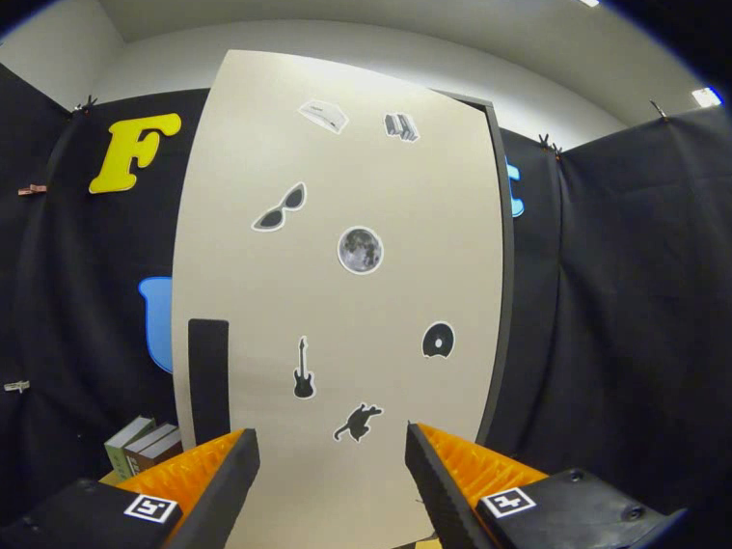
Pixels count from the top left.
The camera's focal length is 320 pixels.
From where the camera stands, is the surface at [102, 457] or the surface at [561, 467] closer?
the surface at [102, 457]
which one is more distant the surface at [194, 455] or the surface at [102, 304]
the surface at [102, 304]
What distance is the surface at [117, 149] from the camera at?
683 mm
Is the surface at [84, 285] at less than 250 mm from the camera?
no
